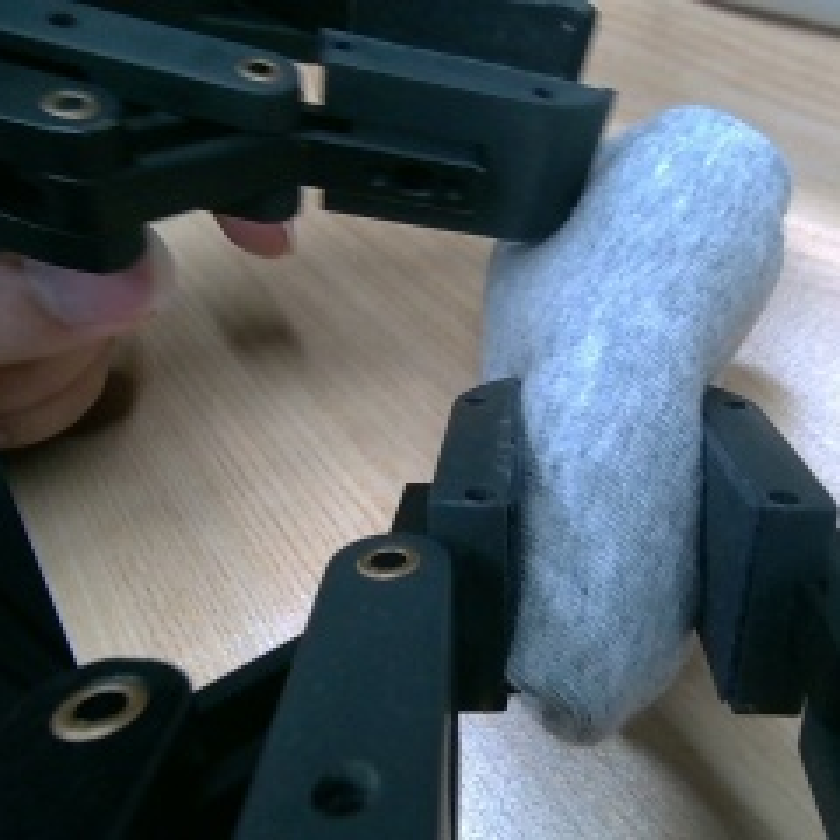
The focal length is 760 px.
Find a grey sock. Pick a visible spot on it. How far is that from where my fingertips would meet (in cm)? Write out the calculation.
Where the fingertips would meet: pixel (597, 464), depth ≈ 11.2 cm
Grey sock: pixel (624, 302), depth ≈ 8.6 cm
Forward = object depth − fingertip depth = 8.6 − 11.2 = -2.6 cm
Right of the fingertips ≈ 0.1 cm
Down from the fingertips ≈ -2.0 cm
Straight-line distance = √(forward² + right² + down²) = √((-2.6)² + 0.1² + (-2.0)²) = 3.3 cm
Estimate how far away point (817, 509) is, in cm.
6.9
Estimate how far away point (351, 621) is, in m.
0.06
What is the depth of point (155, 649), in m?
0.14
